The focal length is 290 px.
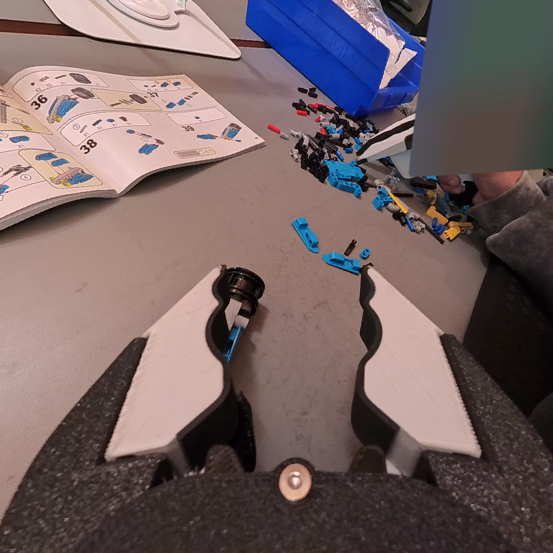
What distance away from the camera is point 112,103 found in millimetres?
271

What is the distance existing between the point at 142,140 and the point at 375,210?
0.842 ft

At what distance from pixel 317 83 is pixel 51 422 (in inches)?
22.20

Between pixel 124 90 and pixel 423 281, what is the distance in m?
0.353

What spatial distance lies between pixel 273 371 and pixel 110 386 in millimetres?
129

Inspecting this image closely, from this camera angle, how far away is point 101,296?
0.606ft

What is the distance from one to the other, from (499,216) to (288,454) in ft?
1.252

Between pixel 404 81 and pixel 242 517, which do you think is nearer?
pixel 242 517

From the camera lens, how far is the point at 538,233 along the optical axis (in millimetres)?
307

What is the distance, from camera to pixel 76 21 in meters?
0.342

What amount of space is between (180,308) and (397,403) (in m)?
0.076

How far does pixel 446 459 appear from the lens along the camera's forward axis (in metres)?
0.054

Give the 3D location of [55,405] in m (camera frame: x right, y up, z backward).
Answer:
(-0.107, -0.064, -0.146)

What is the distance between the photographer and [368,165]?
0.420 m

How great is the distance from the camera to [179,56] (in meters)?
0.391

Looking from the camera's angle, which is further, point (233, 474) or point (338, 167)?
point (338, 167)

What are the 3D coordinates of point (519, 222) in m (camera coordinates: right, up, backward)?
(0.288, 0.063, -0.323)

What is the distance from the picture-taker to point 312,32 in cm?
46.9

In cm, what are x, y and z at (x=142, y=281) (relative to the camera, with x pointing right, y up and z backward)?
(-8.7, -0.4, -19.9)

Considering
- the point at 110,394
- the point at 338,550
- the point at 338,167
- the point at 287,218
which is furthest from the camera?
the point at 338,167

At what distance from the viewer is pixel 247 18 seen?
0.537 metres

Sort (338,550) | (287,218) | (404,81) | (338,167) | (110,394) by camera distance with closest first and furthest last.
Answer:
1. (338,550)
2. (110,394)
3. (287,218)
4. (338,167)
5. (404,81)
